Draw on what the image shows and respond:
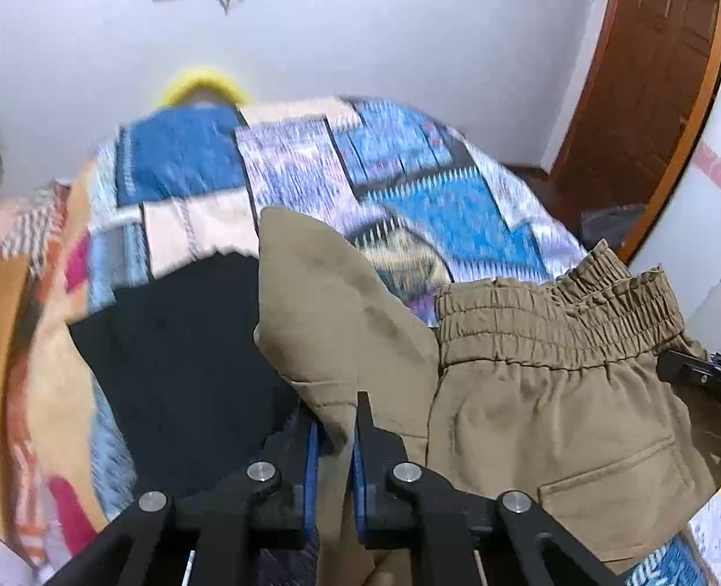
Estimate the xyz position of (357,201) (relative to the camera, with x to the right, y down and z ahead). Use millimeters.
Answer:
(-3, -146, 553)

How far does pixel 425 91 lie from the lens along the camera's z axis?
1446mm

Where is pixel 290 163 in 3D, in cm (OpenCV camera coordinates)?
(-11.1, -21.2, 54.2)

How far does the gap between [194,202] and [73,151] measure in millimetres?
1033

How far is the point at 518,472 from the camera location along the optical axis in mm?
146

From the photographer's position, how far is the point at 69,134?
0.871 metres

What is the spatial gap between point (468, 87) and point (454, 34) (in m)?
0.310

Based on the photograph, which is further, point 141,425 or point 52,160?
point 52,160

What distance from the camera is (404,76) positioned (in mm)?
1346

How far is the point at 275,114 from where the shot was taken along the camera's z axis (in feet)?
1.901

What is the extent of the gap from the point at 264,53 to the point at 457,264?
3.862ft

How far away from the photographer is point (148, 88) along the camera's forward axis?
934 millimetres

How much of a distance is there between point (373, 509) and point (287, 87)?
1.433 m

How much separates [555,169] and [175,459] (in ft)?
8.363

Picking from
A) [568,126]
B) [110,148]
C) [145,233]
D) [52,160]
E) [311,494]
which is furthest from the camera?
[568,126]

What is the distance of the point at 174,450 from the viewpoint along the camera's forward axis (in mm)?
244

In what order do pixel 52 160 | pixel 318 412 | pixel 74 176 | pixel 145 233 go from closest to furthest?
pixel 318 412, pixel 145 233, pixel 52 160, pixel 74 176

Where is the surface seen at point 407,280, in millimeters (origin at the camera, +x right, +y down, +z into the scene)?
(44, -12, 333)

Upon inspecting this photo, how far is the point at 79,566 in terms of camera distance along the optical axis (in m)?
0.033

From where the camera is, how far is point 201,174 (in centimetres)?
47.3

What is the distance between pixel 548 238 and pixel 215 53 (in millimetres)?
1193

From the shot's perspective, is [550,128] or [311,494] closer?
[311,494]

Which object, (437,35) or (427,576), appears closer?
(427,576)
